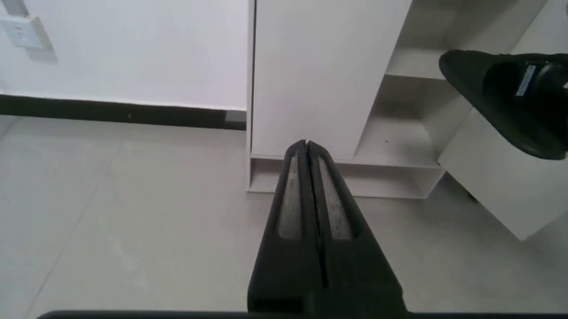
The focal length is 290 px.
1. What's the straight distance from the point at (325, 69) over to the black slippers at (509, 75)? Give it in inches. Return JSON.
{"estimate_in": 9.8}
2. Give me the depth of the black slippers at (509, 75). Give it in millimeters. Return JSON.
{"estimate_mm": 283}
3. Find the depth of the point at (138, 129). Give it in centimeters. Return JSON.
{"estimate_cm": 77.4}
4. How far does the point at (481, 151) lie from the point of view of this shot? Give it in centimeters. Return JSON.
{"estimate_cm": 53.2}
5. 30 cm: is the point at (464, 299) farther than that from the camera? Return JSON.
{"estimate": true}
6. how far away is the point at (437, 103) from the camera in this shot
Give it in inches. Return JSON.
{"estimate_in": 25.7}
